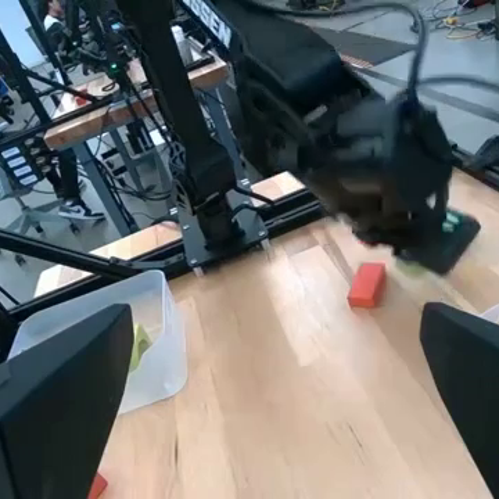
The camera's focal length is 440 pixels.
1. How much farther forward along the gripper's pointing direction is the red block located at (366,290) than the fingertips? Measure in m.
0.354
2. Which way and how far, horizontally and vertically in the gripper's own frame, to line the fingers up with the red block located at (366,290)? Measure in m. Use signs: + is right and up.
0.132, -0.168
